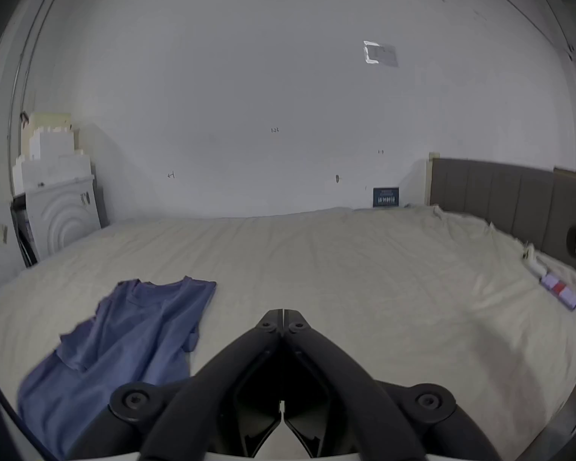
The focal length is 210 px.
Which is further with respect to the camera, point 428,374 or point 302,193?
point 302,193

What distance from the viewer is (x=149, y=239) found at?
0.809 meters

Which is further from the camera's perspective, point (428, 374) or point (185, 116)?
point (185, 116)

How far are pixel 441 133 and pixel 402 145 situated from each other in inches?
13.40

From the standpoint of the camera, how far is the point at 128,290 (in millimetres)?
434

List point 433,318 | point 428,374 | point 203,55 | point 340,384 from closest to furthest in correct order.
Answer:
point 340,384
point 428,374
point 433,318
point 203,55

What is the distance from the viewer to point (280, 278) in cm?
51.7

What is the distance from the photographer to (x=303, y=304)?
42.1 centimetres

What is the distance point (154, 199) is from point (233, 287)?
103.5cm

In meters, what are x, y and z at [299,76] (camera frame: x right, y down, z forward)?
(0.068, -0.835, 0.968)

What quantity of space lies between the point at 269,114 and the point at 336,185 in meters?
0.541

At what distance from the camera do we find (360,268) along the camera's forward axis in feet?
1.757

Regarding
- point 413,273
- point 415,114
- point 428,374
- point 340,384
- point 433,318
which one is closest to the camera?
point 340,384

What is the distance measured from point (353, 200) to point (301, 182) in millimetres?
321

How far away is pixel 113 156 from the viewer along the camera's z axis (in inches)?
41.76

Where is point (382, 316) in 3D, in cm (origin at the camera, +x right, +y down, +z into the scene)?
(18.0, 16.6, 36.3)

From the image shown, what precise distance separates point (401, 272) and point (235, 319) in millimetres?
410

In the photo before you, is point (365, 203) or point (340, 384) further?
point (365, 203)

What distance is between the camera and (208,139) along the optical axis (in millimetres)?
1067

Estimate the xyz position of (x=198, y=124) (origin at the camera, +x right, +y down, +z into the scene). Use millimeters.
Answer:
(-502, -593, 1037)

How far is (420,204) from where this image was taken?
119.1 centimetres

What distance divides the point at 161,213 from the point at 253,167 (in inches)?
26.07

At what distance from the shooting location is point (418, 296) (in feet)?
1.308
